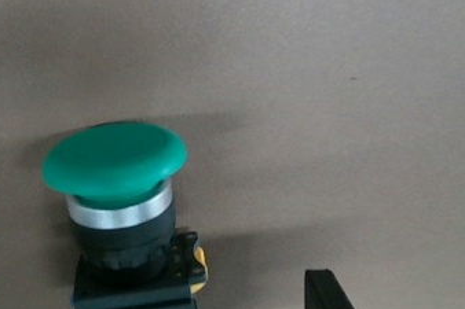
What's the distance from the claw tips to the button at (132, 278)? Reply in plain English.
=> The button at (132, 278) is located 0.017 m from the end effector's fingertips.
